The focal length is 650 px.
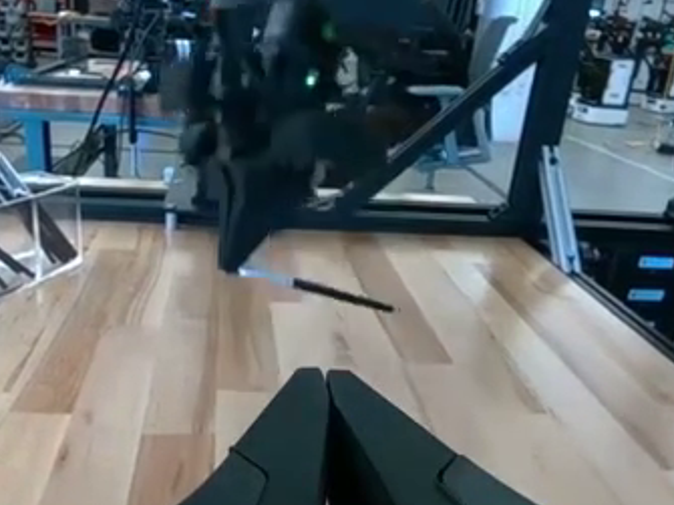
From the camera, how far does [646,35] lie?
16.952ft

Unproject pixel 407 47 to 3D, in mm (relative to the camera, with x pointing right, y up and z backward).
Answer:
(40, 121, -398)

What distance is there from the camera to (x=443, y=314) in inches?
22.77

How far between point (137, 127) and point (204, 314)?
128.9 cm

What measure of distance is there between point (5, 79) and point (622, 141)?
188.45 inches

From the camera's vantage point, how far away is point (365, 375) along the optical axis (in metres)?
0.47

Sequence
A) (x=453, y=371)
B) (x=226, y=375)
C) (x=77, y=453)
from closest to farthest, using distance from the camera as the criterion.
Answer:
(x=77, y=453) → (x=226, y=375) → (x=453, y=371)

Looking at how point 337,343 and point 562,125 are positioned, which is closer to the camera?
point 337,343

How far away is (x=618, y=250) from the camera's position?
825 mm

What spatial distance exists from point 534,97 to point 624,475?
474mm

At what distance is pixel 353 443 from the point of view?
82mm

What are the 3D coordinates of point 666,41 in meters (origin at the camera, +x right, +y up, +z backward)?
(2.435, 1.561, -5.177)

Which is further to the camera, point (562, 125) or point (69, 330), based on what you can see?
point (562, 125)

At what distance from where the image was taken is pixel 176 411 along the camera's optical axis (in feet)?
1.30

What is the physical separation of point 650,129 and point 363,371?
552.3 cm

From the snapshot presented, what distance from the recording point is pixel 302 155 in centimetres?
39.6

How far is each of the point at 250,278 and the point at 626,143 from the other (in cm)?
539.9

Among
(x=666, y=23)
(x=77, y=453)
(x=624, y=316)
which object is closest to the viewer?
(x=77, y=453)

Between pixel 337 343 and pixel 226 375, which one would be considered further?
pixel 337 343

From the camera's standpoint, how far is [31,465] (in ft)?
1.10

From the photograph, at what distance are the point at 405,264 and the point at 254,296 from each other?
18.7cm

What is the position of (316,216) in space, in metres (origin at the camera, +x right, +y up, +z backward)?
(-0.025, 0.041, -0.767)

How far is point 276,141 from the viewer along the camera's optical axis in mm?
402
